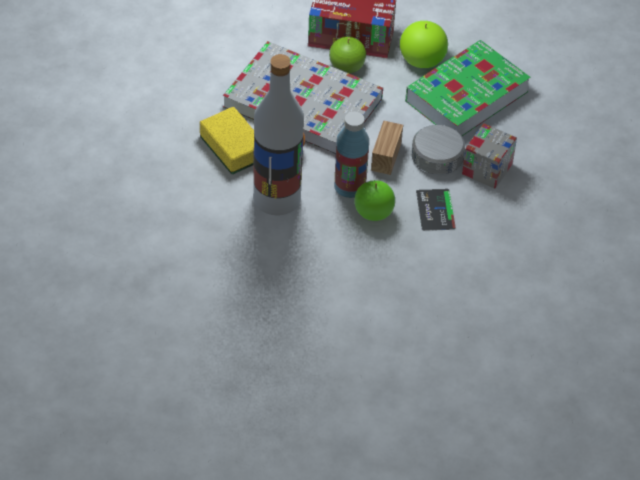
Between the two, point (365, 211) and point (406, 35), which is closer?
point (365, 211)

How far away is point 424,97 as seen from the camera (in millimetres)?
3310

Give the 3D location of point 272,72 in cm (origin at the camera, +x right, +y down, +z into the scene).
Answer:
(-7.0, -24.7, 298.0)

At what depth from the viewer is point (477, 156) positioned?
3199 millimetres

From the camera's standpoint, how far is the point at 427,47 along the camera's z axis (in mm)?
3350

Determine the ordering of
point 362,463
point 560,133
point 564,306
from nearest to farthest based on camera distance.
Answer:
1. point 362,463
2. point 564,306
3. point 560,133

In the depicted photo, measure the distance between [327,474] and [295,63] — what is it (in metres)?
0.804

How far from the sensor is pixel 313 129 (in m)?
3.266

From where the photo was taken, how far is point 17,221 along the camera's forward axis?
3.152 meters

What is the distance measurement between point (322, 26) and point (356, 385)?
0.712 m

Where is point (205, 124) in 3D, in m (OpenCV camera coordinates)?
(-0.185, -0.186, 3.252)

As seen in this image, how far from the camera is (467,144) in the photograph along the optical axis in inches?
129.63

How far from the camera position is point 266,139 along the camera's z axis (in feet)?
10.020

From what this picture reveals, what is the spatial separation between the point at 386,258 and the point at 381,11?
19.08 inches

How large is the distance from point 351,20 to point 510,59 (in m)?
0.284

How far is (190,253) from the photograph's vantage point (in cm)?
312.1

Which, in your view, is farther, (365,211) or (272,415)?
(365,211)
